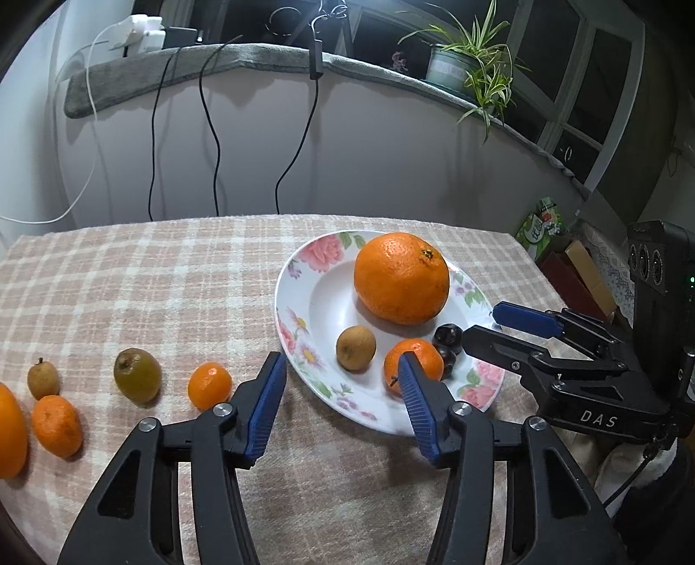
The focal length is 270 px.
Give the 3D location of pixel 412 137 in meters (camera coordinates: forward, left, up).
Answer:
(0.427, -0.130, 0.280)

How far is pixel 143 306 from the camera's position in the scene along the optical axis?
6.39 inches

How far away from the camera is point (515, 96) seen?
1031mm

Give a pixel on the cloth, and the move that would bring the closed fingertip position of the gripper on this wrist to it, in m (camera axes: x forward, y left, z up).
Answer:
[130,287], offset (0.037, 0.172, 0.036)

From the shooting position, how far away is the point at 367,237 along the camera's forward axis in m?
0.24

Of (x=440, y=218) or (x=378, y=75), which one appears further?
(x=440, y=218)

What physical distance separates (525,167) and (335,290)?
2.231ft

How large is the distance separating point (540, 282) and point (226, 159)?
53.9 centimetres

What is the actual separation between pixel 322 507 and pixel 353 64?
1.626 ft

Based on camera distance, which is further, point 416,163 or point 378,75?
point 416,163

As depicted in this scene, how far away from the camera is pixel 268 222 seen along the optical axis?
10.50 inches

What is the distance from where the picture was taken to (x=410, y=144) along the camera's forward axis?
438mm

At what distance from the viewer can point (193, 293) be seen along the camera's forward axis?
0.604ft

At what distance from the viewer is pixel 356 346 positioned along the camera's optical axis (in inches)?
6.11

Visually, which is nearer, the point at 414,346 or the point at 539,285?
the point at 414,346

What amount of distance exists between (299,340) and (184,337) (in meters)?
0.08

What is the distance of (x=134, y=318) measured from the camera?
153 mm

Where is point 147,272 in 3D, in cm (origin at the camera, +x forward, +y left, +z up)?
(18.3, 16.6, 1.4)
